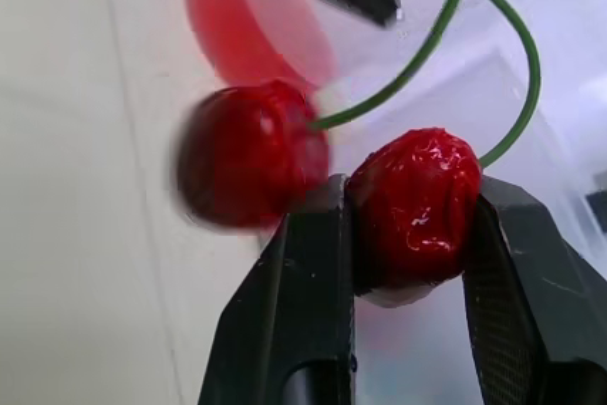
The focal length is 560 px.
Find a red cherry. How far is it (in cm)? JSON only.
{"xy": [252, 155], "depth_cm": 9.1}
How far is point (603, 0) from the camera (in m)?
0.745
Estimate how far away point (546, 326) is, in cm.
6.1
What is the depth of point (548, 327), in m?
0.061
